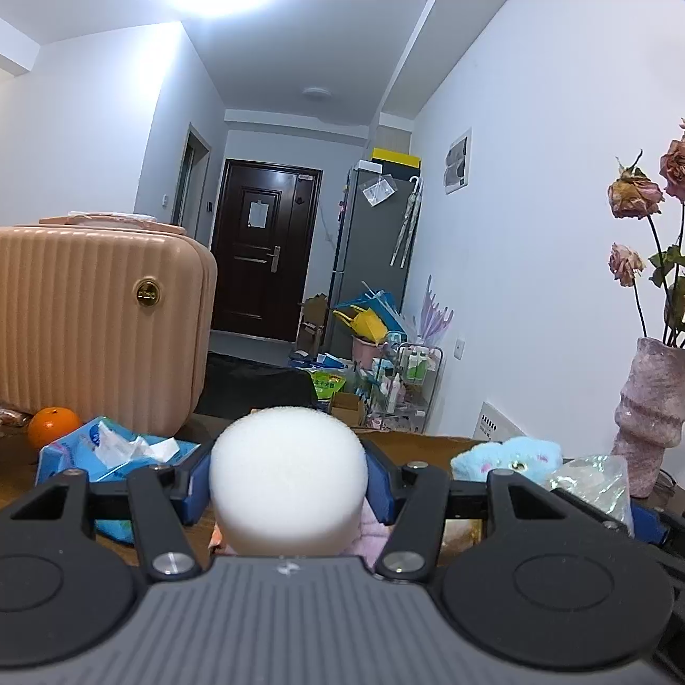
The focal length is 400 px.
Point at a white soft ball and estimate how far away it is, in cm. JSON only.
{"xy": [287, 469], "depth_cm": 11.3}
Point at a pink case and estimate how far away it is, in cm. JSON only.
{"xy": [70, 336], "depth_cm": 38.4}
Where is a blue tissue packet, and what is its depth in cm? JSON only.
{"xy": [74, 450], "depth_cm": 30.4}
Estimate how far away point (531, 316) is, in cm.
118.5
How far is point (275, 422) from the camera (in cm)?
12.8
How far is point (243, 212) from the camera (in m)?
4.543
